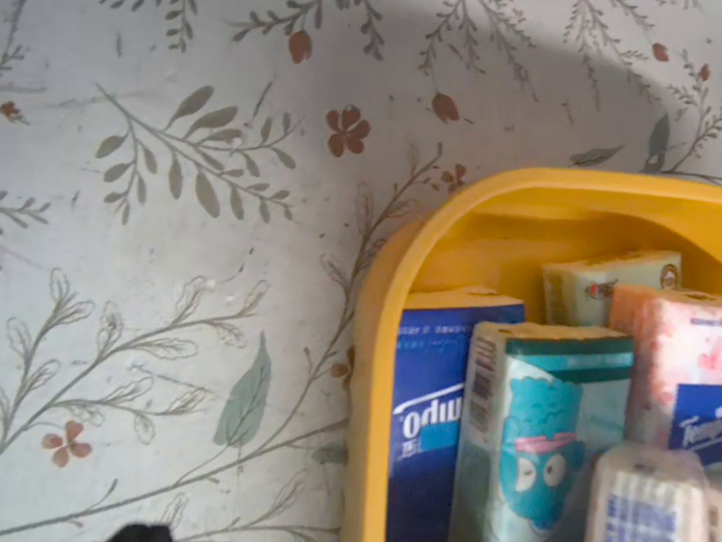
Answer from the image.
**Question:** Please report the distance between the lens and the packets at (532,444).
**Answer:** 17.4 centimeters

**Question:** Which is the far one, pixel (509,53) or pixel (50,385)?
**Answer:** pixel (509,53)

**Question:** Give me the direct distance from pixel (50,385) to the packets at (532,444).
**Answer:** 14.0 centimeters

